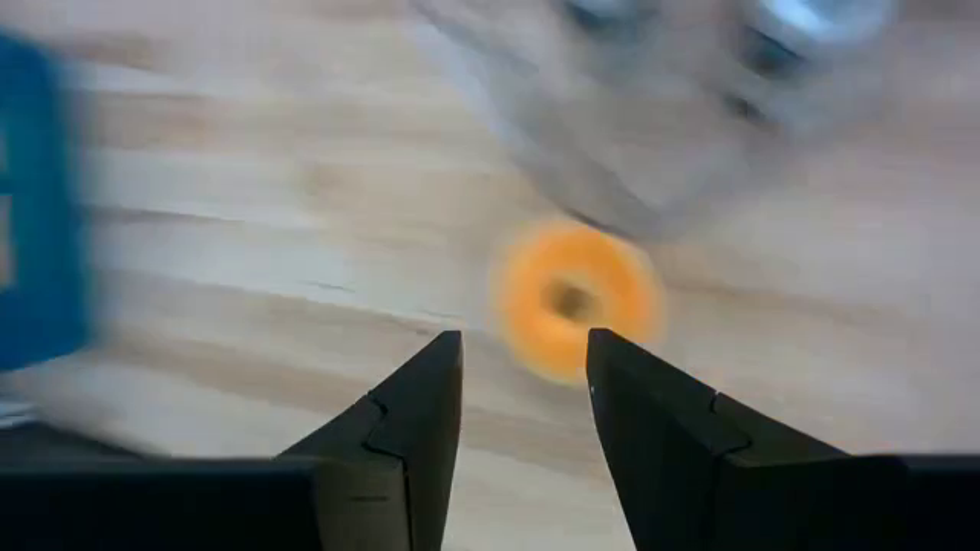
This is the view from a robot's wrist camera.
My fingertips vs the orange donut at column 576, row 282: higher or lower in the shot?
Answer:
Lower
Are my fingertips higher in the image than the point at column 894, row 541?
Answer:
Yes
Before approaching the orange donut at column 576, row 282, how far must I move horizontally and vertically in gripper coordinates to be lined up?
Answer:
Right: 0.032 m, then down: 0.034 m
